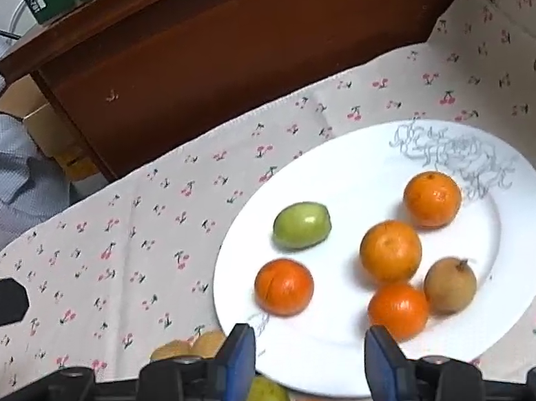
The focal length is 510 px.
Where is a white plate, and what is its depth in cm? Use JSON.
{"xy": [359, 174], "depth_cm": 35.1}
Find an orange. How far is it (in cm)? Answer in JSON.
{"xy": [433, 196], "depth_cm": 28.2}
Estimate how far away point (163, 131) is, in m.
0.518
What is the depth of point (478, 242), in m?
0.275
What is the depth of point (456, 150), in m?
0.323
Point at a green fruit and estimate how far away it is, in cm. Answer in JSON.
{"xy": [302, 223], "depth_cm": 31.0}
